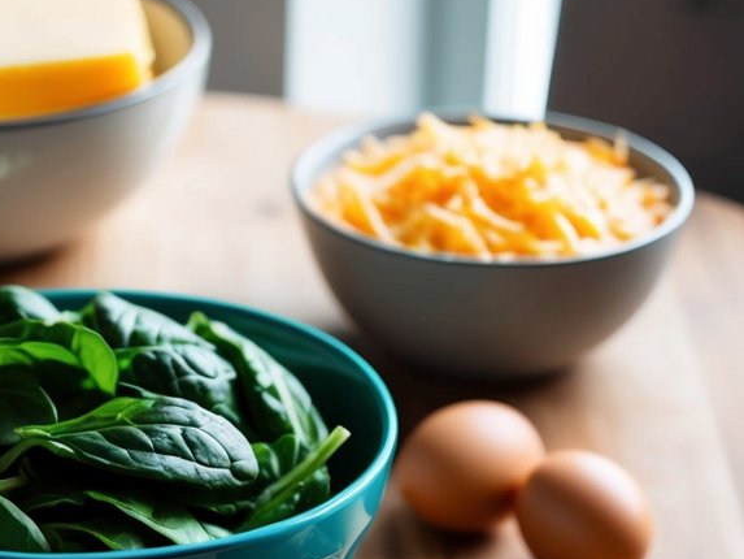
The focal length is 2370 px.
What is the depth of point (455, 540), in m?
0.826
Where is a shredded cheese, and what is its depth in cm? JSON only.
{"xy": [490, 191], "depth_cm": 90.6}
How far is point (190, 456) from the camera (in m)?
0.689
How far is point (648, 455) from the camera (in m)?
0.874
